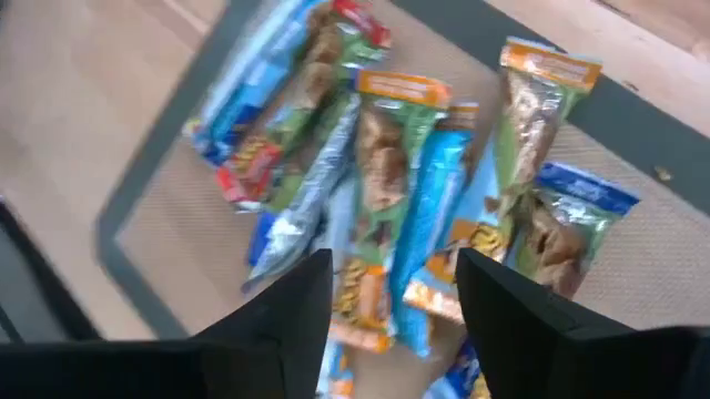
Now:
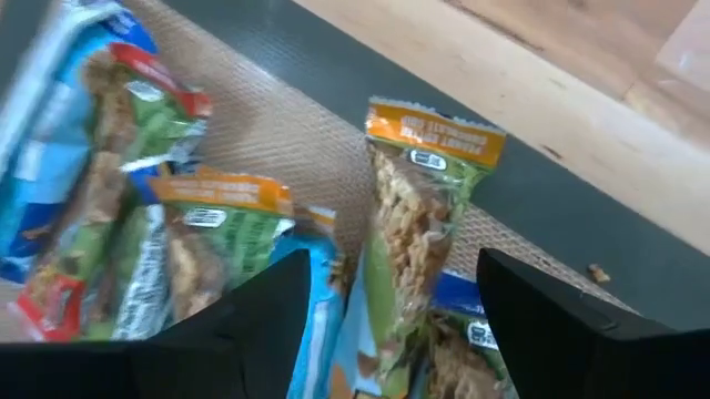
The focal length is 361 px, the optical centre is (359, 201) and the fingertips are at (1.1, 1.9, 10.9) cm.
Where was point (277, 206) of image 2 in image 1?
[437, 102]
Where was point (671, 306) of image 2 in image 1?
out of view
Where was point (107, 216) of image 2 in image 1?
[313, 104]
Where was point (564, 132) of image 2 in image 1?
[642, 73]
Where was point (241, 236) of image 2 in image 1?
[411, 117]
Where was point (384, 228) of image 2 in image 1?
[513, 116]
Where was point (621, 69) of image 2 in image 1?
[690, 30]
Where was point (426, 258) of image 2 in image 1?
[540, 139]
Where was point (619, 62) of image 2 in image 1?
[687, 25]
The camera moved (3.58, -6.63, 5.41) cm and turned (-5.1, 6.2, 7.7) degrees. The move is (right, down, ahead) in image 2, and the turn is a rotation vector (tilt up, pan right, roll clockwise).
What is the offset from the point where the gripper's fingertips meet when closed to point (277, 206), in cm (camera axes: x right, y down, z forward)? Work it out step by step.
In image 1: (437, 102)
Lens distortion: small
Without the rotation = (437, 102) rotated by (5.1, -6.2, -7.7) degrees = (382, 61)
Disparity in y = 61 - 206 = -145 px
Pixels from centre = 61 - 201 = -140 px
Depth = (focal length × move down - pixels from centre × move ahead) / disparity = (361 × (-6.63) - (-140) × 5.41) / (-145) = (-2393.43 - (-757.4)) / (-145) = -1636.03 / (-145) = 11.3 cm
Right of the camera = (x - centre x) × depth / focal length = (277 - 359) × 11.3 / 361 = -2.6 cm
Down from the camera = (y - centre y) × depth / focal length = (206 - 201) × 11.3 / 361 = 0.2 cm
From the fingertips = (right, down, depth) - fingertips = (-2.6, 0.2, 11.3) - (1.1, 1.9, 10.9) = (-3.7, -1.7, 0.4) cm
Between the fingers? maybe
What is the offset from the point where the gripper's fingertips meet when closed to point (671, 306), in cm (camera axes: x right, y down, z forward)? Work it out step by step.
In image 1: out of view, so can't triangulate
Estimated depth ≈ 11.0 cm
Right of the camera ≈ 9.7 cm
Down from the camera ≈ 3.3 cm
From the fingertips = (right, down, depth) - fingertips = (9.7, 3.3, 11.0) - (1.1, 1.9, 10.9) = (8.6, 1.4, 0.1) cm
Between the fingers? no
